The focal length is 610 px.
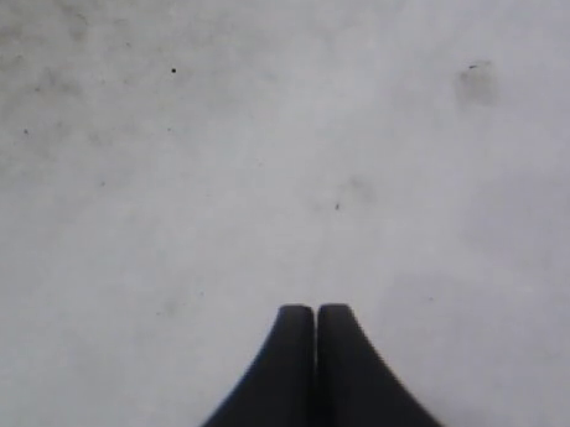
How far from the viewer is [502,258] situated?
0.187 metres

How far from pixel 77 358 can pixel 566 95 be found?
0.185 metres

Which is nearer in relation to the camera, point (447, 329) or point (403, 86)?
point (447, 329)

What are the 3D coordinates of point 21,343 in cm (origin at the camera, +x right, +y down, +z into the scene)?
(-7.5, 3.7, 18.2)

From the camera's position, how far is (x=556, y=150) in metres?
0.205

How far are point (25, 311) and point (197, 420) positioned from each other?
0.203 ft

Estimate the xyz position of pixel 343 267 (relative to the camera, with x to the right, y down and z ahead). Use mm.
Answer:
(18, 17, 188)

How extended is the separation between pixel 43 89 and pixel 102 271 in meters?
0.080

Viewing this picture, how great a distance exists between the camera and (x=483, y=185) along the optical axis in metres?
0.200

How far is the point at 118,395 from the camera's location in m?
0.173

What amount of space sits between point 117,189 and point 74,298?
0.125 feet

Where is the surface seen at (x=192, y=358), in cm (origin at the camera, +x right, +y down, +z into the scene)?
(-2.6, 4.1, 17.7)

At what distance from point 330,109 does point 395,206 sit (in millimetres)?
45

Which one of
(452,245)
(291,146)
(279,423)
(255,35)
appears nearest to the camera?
(279,423)

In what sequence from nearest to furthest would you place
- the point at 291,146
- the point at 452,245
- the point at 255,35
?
the point at 452,245
the point at 291,146
the point at 255,35

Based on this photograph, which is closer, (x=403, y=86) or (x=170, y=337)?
(x=170, y=337)

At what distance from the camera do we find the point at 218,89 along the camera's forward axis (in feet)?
0.735

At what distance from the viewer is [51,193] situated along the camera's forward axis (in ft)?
0.675

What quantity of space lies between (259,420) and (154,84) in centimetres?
17.1

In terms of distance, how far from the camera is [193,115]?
219 millimetres

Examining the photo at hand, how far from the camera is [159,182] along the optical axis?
0.676 ft

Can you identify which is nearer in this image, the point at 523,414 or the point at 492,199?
the point at 523,414

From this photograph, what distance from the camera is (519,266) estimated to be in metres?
0.185
